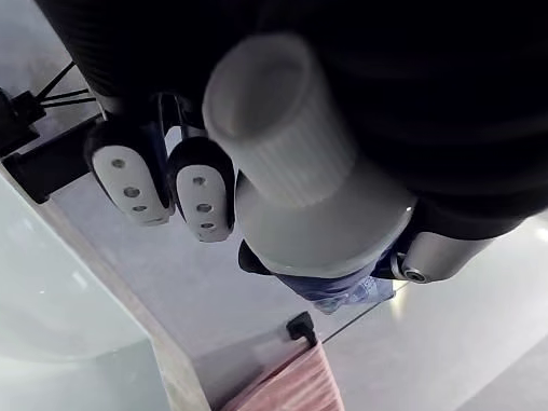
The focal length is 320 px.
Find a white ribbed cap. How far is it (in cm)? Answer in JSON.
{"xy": [272, 117], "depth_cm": 5.0}
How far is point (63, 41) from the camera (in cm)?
6.3
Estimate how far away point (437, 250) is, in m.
0.087
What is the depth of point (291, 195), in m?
0.066
